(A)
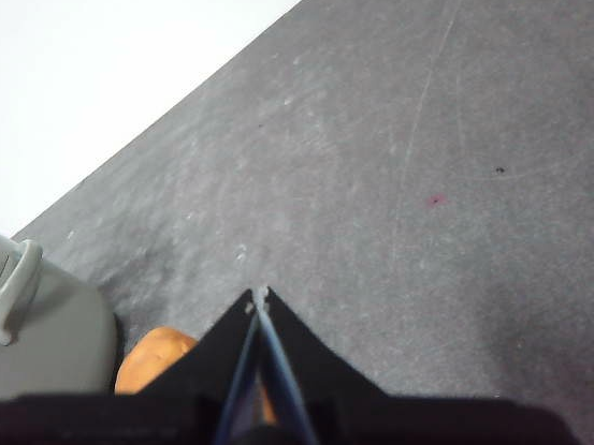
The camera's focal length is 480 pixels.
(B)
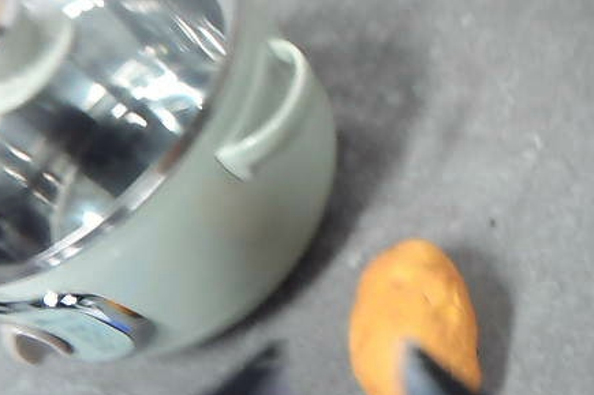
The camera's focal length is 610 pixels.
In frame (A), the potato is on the left.
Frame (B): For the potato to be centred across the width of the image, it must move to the left.
